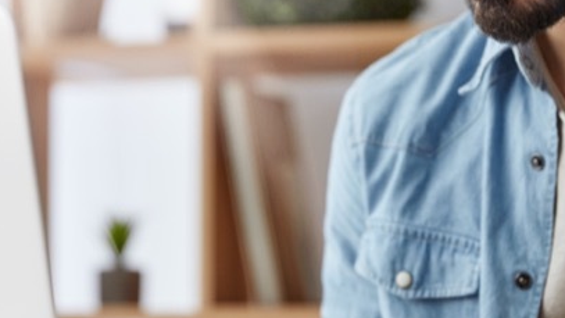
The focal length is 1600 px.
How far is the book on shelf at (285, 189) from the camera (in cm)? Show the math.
Endpoints: (285, 76), (285, 302)
Physical size ≈ 37.2 cm
Size in the image = 302 - 76 = 226 px
Distance from the camera = focal length × physical size / size in the image = 1600 × 37.2 / 226 = 263.4 cm
